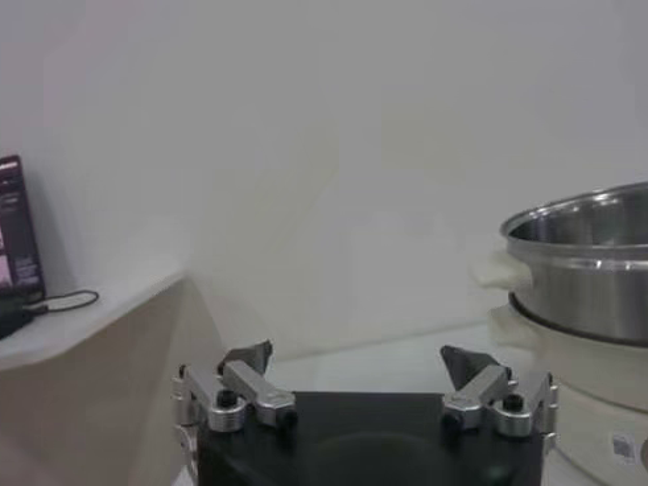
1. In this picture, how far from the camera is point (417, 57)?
26.8 in
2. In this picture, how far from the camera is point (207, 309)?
31.8 in
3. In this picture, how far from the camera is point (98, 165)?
30.7 in
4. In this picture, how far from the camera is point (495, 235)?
28.2 in
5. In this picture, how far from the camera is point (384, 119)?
27.8 in
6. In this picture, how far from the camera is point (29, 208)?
30.5 in
